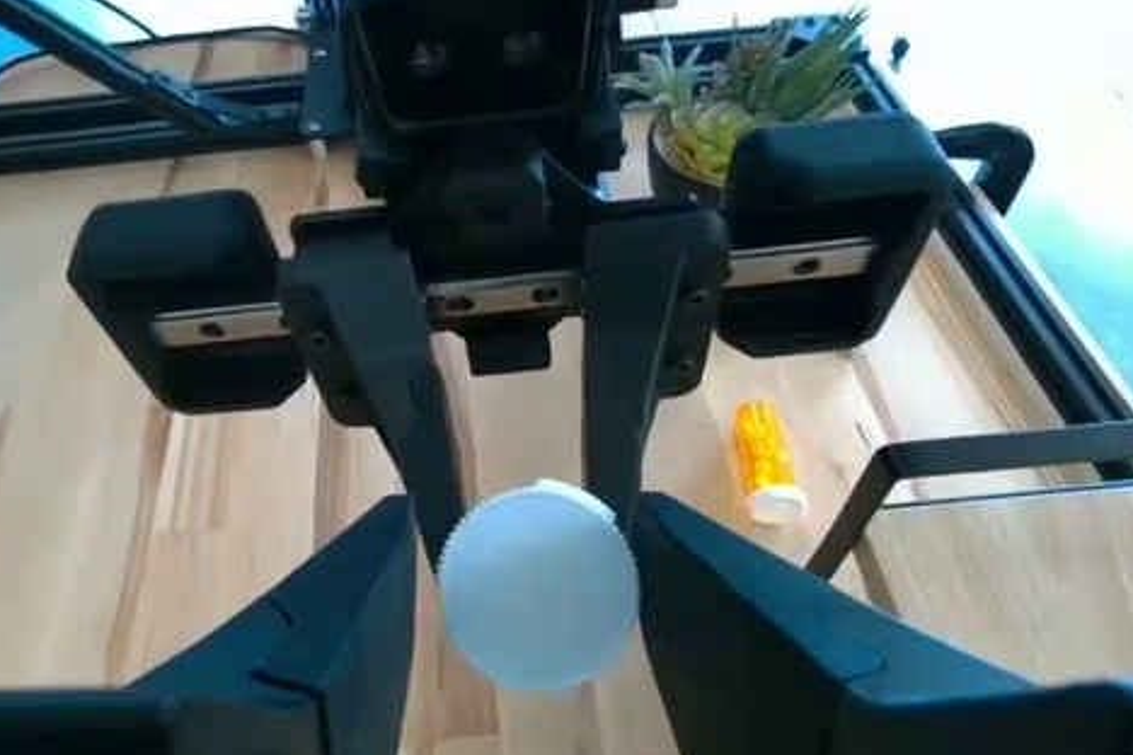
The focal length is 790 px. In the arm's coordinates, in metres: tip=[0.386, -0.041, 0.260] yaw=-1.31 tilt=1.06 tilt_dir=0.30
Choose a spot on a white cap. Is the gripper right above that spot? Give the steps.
White cap: pixel (536, 589)
Spot straight below the gripper: (535, 524)
Error right in the picture: about -0.001 m
Error up in the picture: about -0.011 m
Picture right, in the arm's axes = (cos(yaw), sin(yaw)) = (cos(-1.31), sin(-1.31)) = (0.258, -0.966)
Picture up, in the arm's axes = (-sin(yaw), cos(yaw)) = (0.966, 0.258)
Move = error right * picture right + error up * picture up = -0.001 * (0.258, -0.966) + (-0.011) * (0.966, 0.258) = (-0.011, -0.002) m
Target = tip + move = (0.386, -0.041) + (-0.011, -0.002) = (0.375, -0.043) m
Length of the move = sqrt((-0.011)^2 + (-0.002)^2) = 0.011 m
Lined up (within 0.02 m)? 0.011 < 0.02, so yes
